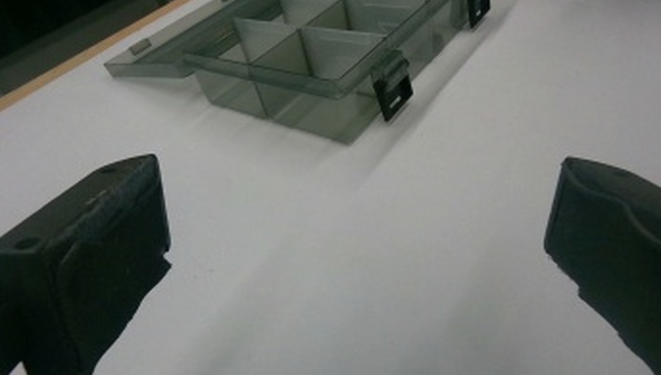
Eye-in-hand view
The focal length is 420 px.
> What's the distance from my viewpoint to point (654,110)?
0.204m
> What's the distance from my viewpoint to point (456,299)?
0.154m
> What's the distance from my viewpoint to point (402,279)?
0.165m
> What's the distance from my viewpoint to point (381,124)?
0.242m
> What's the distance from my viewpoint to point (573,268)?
0.085m
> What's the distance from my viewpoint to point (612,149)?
0.191m
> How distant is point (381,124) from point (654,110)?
0.135m
